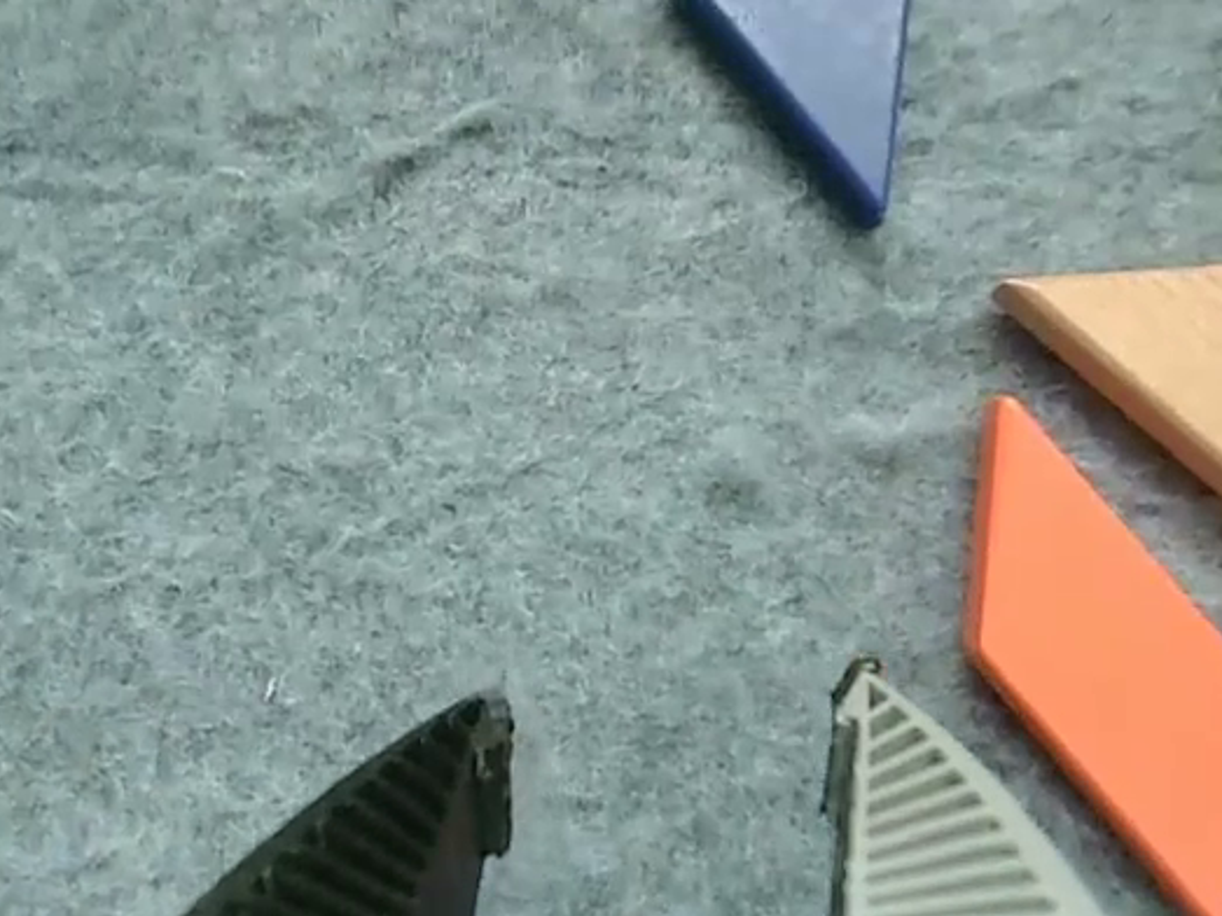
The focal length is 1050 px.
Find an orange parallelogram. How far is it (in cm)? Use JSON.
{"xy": [1106, 643], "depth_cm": 13.6}
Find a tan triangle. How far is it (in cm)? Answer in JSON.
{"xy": [1178, 363], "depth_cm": 13.5}
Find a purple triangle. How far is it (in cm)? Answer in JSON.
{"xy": [816, 68], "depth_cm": 14.2}
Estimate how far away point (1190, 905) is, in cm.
13.6
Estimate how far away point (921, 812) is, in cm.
10.3
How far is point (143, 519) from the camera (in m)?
0.16
